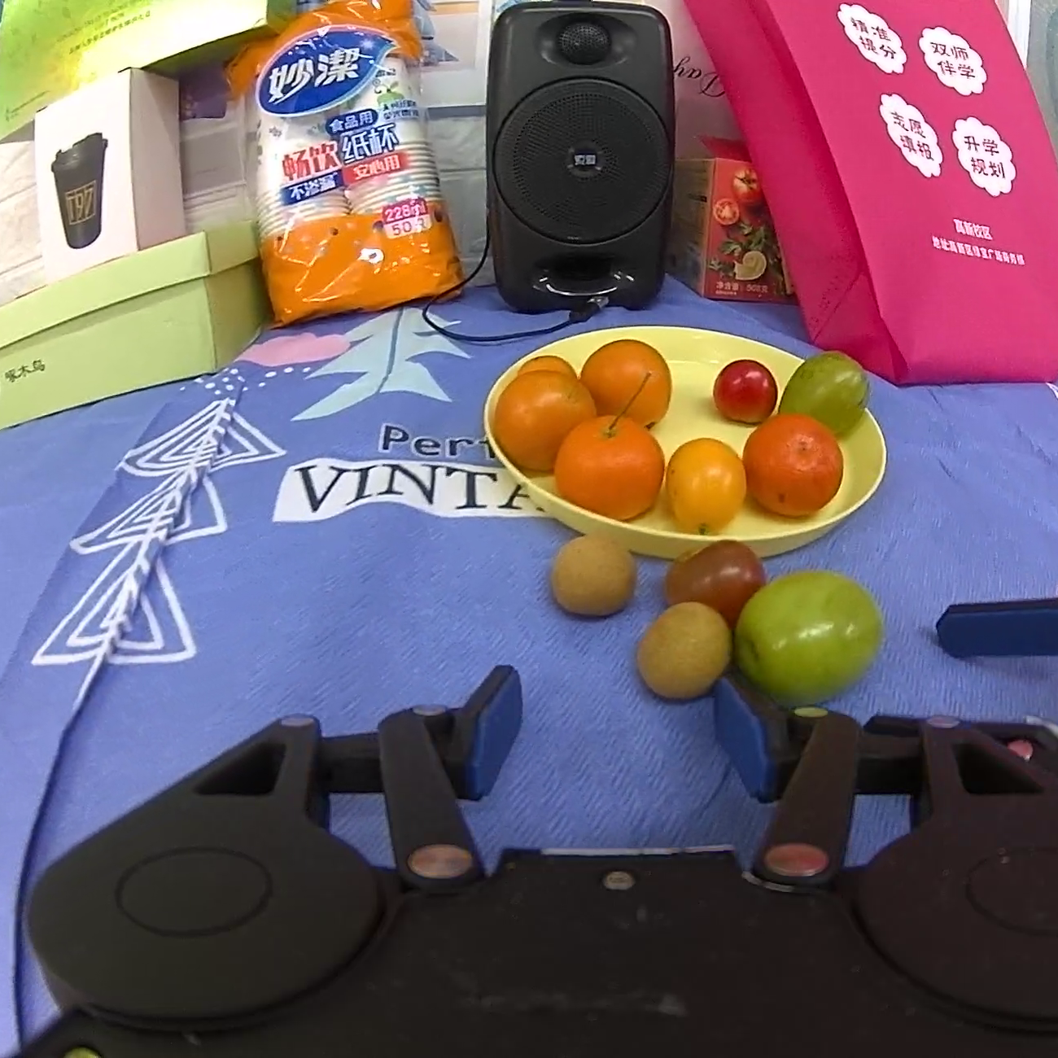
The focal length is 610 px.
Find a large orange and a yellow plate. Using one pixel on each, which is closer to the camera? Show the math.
Large orange: at (541, 405), depth: about 23.9 cm
Yellow plate: at (695, 354), depth: about 34.1 cm
Compare the depths: 23.9 < 34.1
Answer: large orange
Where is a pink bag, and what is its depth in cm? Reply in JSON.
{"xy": [898, 141], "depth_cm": 32.7}
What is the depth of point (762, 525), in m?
0.24
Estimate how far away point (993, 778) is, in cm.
7.5
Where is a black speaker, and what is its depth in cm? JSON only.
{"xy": [582, 79], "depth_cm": 31.2}
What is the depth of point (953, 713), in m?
0.16
